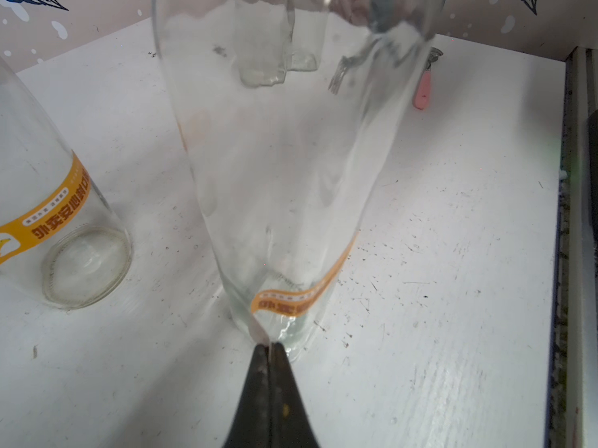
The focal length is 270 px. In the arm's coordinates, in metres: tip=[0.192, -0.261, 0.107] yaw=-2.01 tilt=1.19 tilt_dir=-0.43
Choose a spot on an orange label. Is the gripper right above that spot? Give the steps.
Orange label: pixel (4, 242)
Where the gripper would land: (270, 400)
Error right in the image ≈ -0.131 m
Error up in the image ≈ 0.050 m
Image right, in the arm's axes = (cos(yaw), sin(yaw)) = (cos(-2.01), sin(-2.01)) = (-0.425, -0.905)
Image up, in the arm's axes = (-sin(yaw), cos(yaw)) = (0.905, -0.425)
Move = error right × image right + error up × image up = -0.131 × (-0.425, -0.905) + 0.050 × (0.905, -0.425) = (0.101, 0.097) m
Target = tip + move = (0.192, -0.261) + (0.101, 0.097) = (0.293, -0.164) m
Length of the move = √(0.101² + 0.097²) = 0.140 m
Lined up (within 0.02 m)? 0.140 ≥ 0.02, so no
